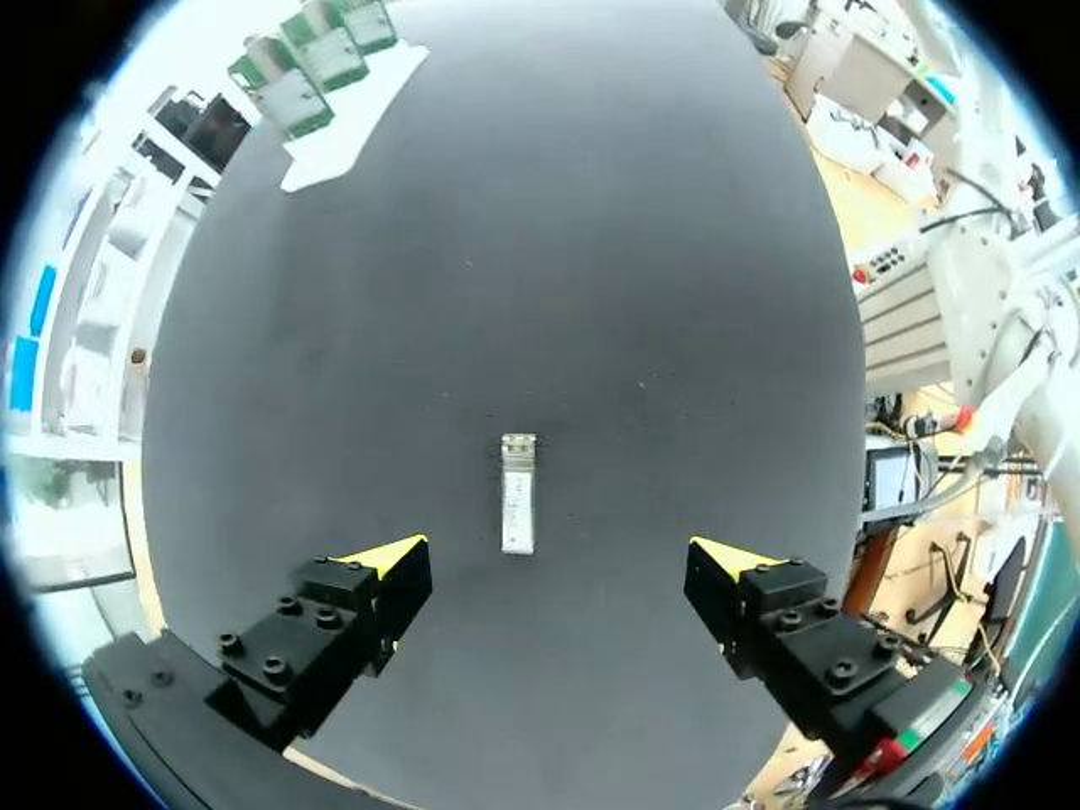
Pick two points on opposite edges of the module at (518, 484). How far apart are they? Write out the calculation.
True size ≈ 5.6 cm
Edges: (518, 434), (518, 554)
Size in pixels = 554 − 434 = 120 px
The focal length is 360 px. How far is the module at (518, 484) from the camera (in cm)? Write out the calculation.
Distance from the camera = focal length × true size / size in pixels = 360 × 5.6 / 120 = 16.8 cm
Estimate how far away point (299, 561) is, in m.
0.162
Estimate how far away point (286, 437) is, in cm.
17.3
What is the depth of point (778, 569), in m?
0.072
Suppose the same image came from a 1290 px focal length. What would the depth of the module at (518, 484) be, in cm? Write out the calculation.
Distance from the camera = focal length × true size / size in pixels = 1290 × 5.6 / 120 = 60.2 cm
